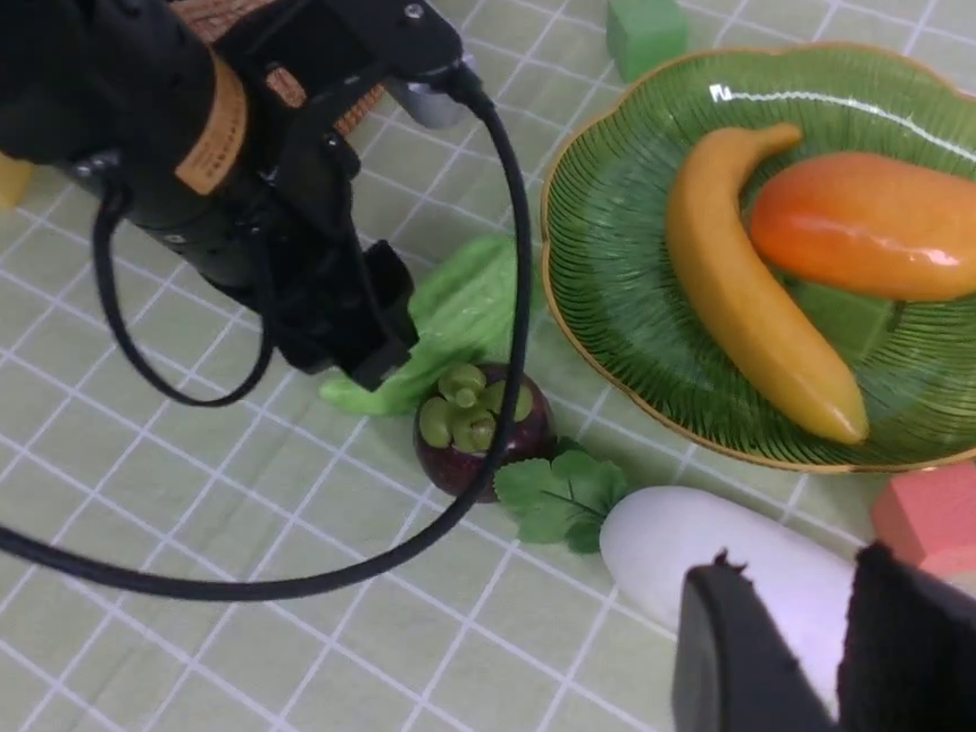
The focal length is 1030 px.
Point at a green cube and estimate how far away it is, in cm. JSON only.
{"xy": [645, 13], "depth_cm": 58.4}
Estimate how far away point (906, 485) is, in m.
0.424
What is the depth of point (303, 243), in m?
0.344
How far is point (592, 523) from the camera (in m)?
0.449
